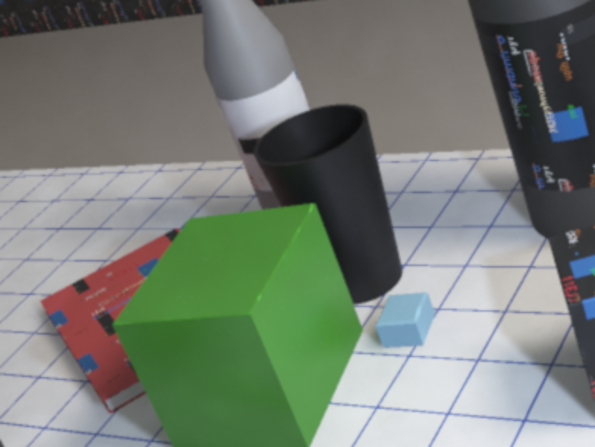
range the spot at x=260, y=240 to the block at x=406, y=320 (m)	0.100
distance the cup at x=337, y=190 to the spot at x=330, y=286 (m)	0.060
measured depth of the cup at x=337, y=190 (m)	0.727
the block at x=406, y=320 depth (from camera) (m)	0.709
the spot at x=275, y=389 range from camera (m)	0.650
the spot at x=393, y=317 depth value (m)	0.716
